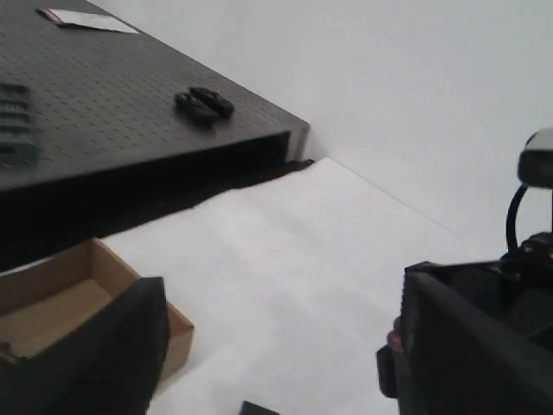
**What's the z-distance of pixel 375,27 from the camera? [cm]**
~75.1 cm.

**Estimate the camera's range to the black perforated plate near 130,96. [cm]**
~75.7 cm.

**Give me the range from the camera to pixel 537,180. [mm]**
~213 mm.

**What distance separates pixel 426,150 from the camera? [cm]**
~75.4 cm.

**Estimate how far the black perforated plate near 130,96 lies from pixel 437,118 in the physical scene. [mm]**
~532 mm.

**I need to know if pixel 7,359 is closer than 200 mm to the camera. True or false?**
False.

